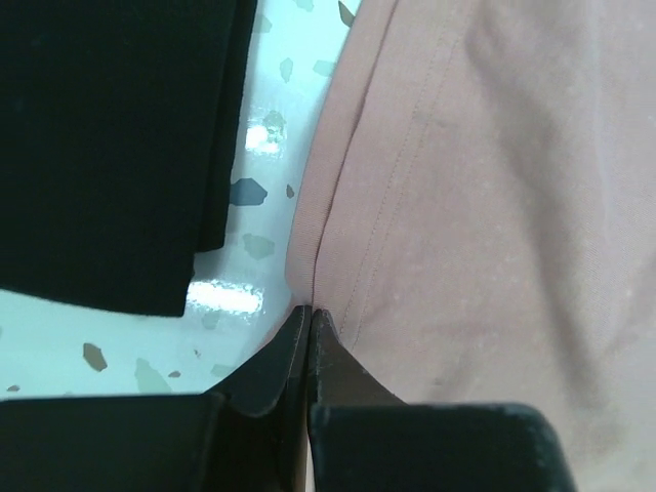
Operator: Checking: how far is point (480, 88) from my camera right now, in cm? Roughly is fine.
Robot: 15 centimetres.
Operator: From where this photo was taken, how far away is point (7, 162), in cm? Roughly is fine.
Robot: 12 centimetres.
Operator: Which one is closer up, point (628, 88) or point (117, 296)?
Robot: Point (117, 296).
Operator: Which is nearer to us in this shot, point (528, 135) or point (639, 378)?
Robot: Point (528, 135).
Operator: depth of point (125, 325)
[cm] Roughly is fine.
Robot: 17 centimetres.
